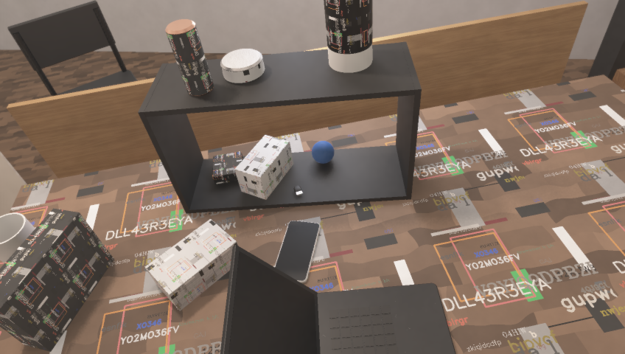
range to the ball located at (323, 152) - 102.8 centimeters
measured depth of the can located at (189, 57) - 76.0 centimeters
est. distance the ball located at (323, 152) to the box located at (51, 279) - 61.6 centimeters
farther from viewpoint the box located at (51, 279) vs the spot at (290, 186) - the spot at (290, 186)
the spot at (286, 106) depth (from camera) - 131.9 centimeters
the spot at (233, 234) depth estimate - 94.9 centimeters
